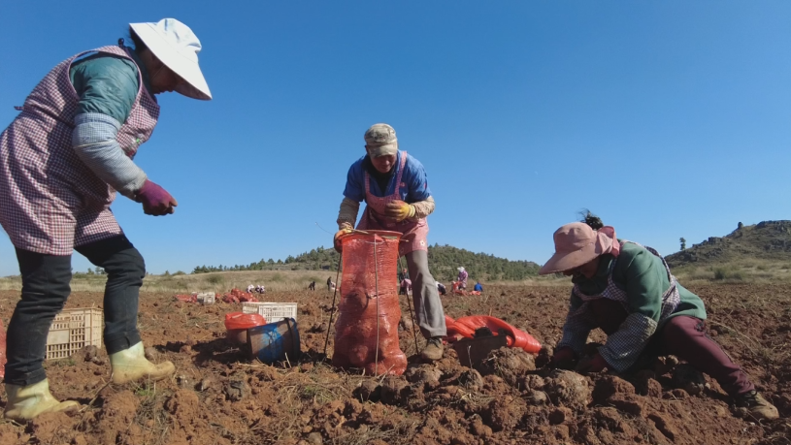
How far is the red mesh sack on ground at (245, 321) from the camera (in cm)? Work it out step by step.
Opposite edges: (224, 321), (265, 319)
Real span ~ 32.5 cm
Span in the image = sqrt((265 - 224)**2 + (321 - 319)**2) = 41 px
Focal length ~ 530 px
Depth = focal length * real span / span in the image = 530 * 32.5 / 41 = 420.1 cm
